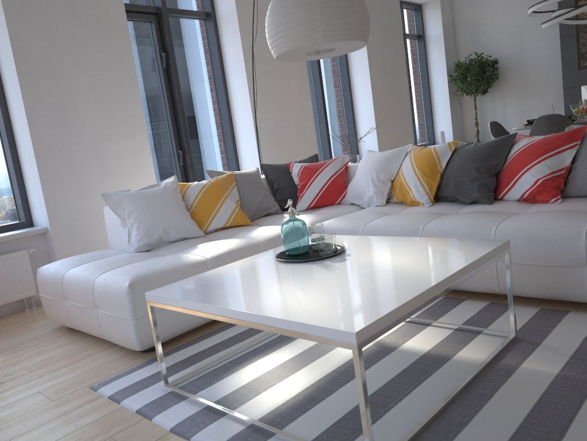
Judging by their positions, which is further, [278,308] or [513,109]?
[513,109]

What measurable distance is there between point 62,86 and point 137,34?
1280 millimetres

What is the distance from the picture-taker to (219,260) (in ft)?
9.45

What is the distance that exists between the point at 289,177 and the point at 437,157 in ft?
4.32

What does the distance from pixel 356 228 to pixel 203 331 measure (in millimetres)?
1108

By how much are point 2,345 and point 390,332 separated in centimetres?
238

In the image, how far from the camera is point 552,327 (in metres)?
2.25

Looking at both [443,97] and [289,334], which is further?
[443,97]

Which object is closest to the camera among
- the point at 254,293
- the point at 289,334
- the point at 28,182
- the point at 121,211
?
the point at 289,334

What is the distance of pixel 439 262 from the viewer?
6.33 feet

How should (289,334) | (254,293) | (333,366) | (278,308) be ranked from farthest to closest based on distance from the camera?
(333,366), (254,293), (278,308), (289,334)

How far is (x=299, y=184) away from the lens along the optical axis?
4157 mm

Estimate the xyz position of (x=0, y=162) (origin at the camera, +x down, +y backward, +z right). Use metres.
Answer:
(-0.47, -4.14, -2.39)

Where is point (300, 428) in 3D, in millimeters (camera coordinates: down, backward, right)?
(707, -1733, 24)

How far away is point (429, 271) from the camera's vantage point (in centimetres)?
183

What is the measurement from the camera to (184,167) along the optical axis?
17.6 ft

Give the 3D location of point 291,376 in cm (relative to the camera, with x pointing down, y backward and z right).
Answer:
(65, -212, -1)

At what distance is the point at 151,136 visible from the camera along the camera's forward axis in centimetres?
513

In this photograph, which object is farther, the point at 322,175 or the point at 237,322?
the point at 322,175

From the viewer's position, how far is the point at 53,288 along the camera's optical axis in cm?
314

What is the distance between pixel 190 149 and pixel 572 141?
3.61 metres

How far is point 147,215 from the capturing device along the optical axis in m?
3.30

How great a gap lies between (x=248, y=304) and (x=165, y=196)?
1.87m
